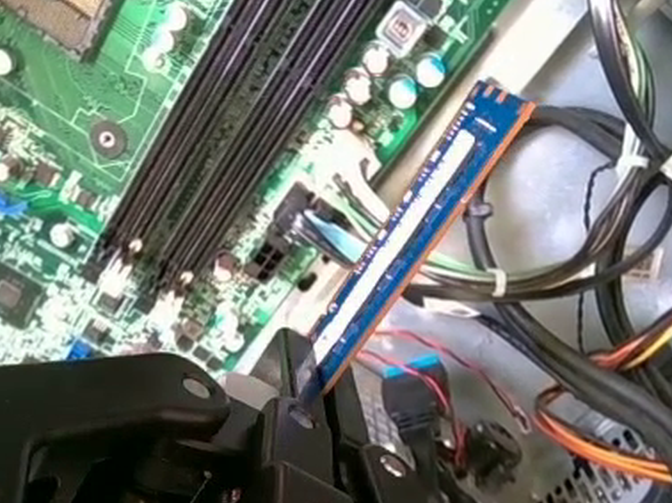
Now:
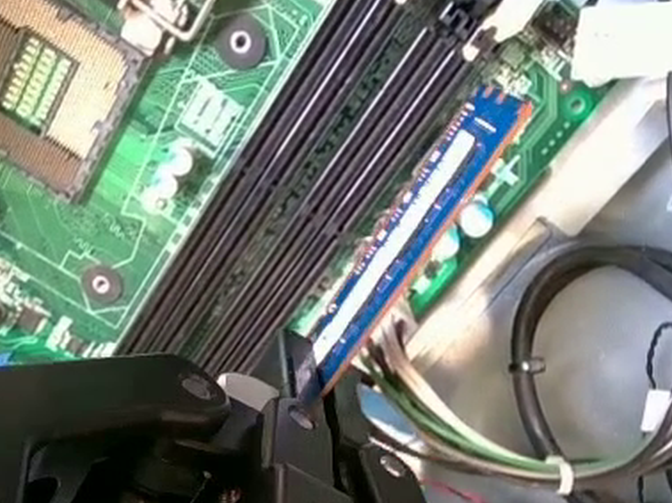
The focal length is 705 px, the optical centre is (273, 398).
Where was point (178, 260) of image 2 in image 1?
[173, 115]
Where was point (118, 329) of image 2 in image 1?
[122, 182]
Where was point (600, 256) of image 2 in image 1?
[542, 115]
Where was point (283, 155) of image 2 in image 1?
[264, 13]
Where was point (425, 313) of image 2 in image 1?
[391, 170]
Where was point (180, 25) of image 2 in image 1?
out of view
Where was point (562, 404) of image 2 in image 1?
[513, 259]
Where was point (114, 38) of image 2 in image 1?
out of view
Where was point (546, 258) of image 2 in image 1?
hidden
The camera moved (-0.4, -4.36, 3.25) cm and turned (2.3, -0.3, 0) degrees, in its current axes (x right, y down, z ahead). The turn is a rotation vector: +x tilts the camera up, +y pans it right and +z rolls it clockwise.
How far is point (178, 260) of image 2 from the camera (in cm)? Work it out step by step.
Same point in image 1: (173, 115)
Lens distortion: small
With the camera's turn undone = (173, 115) rotated by (-2.3, 0.3, 0) degrees = (178, 148)
Parallax in y = 148 - 260 = -112 px
Pixels from centre = 148 - 398 = -250 px
Depth = (focal length * move down - pixels from centre * move ahead) / parallax = (705 * (-4.36) - (-250) * 3.25) / (-112) = (-3073.8 - (-812.5)) / (-112) = -2261.3 / (-112) = 20.2 cm
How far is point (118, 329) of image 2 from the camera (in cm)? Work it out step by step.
Same point in image 1: (122, 182)
Lens distortion: small
With the camera's turn undone = (122, 182) rotated by (-2.3, 0.3, 0) degrees = (128, 213)
Parallax in y = 213 - 329 = -116 px
Pixels from centre = 213 - 398 = -185 px
Depth = (focal length * move down - pixels from centre * move ahead) / parallax = (705 * (-4.36) - (-185) * 3.25) / (-116) = (-3073.8 - (-601.25)) / (-116) = -2472.55 / (-116) = 21.3 cm
